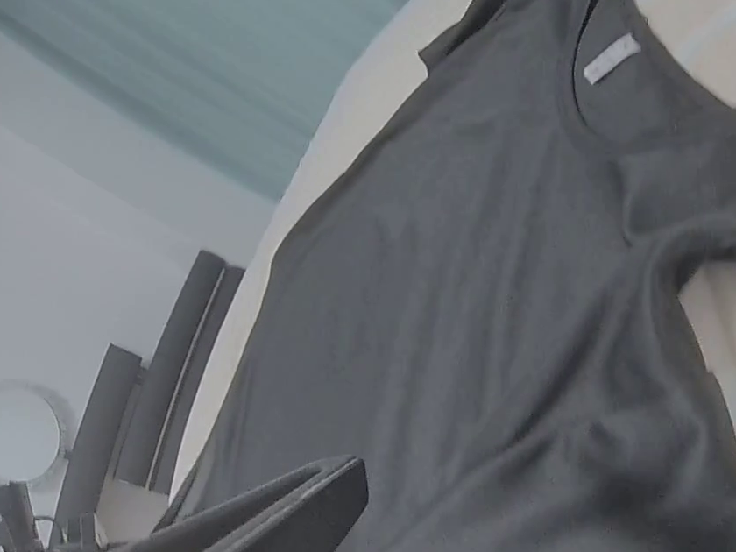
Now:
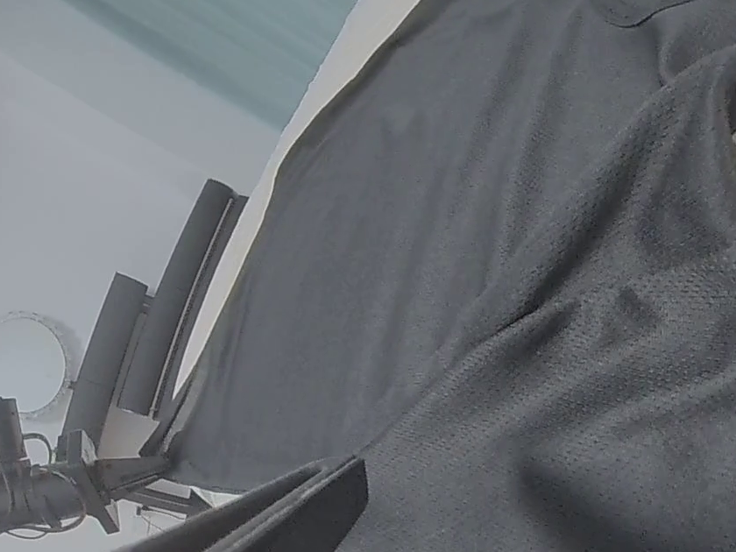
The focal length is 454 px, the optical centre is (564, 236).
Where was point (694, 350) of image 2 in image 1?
[657, 476]
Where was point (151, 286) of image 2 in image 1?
[145, 358]
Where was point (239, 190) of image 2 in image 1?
[232, 261]
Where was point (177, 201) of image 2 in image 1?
[174, 274]
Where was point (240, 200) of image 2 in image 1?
[234, 272]
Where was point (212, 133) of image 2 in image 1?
[204, 205]
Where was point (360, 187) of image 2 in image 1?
[359, 289]
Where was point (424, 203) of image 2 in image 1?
[421, 317]
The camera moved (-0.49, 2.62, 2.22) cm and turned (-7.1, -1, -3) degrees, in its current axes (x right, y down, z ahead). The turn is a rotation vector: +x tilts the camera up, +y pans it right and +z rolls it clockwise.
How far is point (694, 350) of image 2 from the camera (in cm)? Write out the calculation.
In image 1: (657, 476)
Lens distortion: too large to triangulate
Depth ~ 9.7 cm
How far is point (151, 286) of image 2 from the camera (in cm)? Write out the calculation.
In image 1: (145, 358)
Lens distortion: too large to triangulate
Depth ~ 173.7 cm
